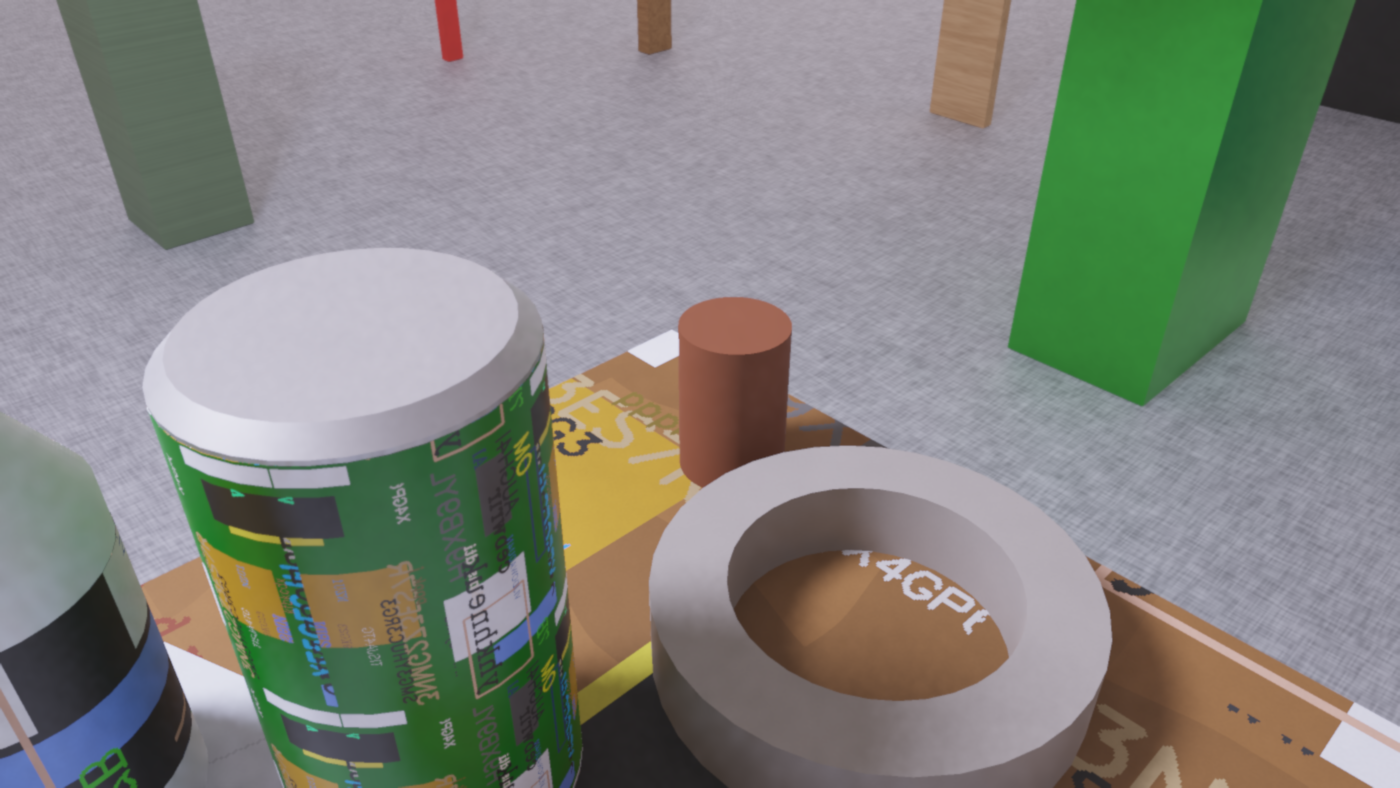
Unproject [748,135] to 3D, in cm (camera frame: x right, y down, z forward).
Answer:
(12.3, -65.5, 264.8)

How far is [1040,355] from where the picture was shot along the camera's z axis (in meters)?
1.75

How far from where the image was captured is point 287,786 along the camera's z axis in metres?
0.21

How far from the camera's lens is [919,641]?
283 mm

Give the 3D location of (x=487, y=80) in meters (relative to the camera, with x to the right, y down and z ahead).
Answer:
(-0.611, -0.902, 3.007)

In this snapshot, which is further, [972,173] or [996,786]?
[972,173]

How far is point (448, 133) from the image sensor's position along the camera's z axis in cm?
265.3

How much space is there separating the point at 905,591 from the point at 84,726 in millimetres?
203

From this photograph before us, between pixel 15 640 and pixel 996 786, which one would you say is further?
pixel 996 786

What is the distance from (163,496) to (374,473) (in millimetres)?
1493

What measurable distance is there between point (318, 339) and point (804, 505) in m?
0.16

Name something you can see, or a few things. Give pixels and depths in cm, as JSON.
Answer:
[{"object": "cylinder", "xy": [731, 385], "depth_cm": 31.1}, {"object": "can", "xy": [380, 517], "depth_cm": 16.2}]

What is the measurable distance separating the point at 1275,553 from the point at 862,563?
1.29 metres

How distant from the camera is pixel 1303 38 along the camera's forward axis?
1.47 metres

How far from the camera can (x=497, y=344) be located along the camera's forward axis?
0.568 feet

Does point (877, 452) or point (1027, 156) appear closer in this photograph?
point (877, 452)

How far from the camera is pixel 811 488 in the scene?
29.9 cm

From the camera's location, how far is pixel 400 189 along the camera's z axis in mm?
2359
